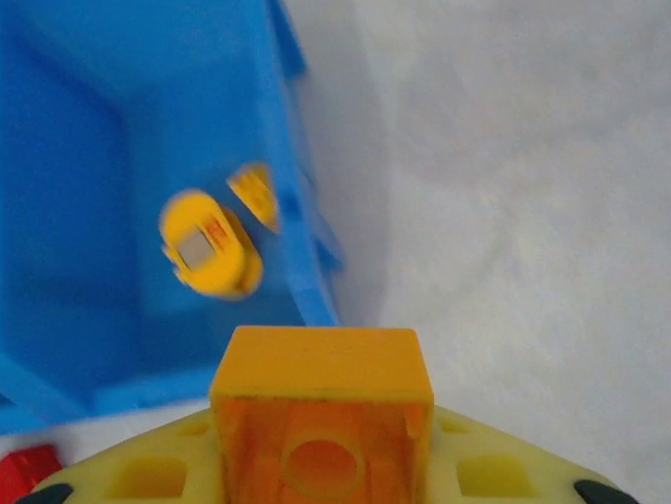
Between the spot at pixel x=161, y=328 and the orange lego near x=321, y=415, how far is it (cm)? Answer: about 25.4 centimeters
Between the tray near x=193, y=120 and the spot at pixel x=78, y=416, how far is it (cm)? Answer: about 20.0 centimeters
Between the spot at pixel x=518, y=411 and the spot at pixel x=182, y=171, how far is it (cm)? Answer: about 25.4 centimeters
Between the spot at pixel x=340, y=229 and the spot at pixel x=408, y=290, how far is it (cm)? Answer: about 5.5 centimeters
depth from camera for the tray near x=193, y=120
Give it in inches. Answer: about 12.8 inches
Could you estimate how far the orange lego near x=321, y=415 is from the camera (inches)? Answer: about 2.7 inches
